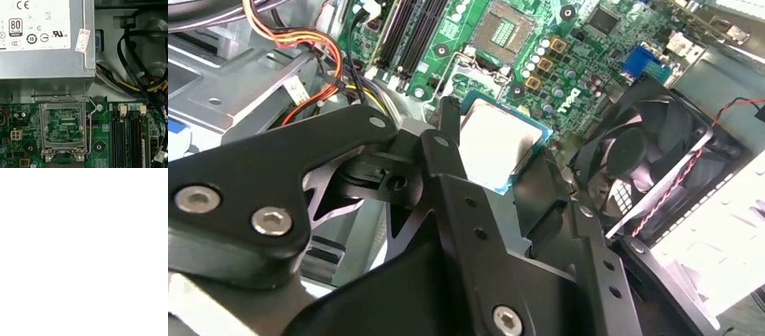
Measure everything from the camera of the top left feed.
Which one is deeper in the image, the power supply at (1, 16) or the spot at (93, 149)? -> the spot at (93, 149)
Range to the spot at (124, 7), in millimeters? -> 356 mm
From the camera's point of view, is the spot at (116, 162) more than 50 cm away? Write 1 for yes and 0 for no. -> 0
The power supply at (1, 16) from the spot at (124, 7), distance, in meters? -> 0.189 m
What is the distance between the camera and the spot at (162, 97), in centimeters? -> 30.8 cm
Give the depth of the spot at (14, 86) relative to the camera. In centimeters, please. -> 24.0 cm
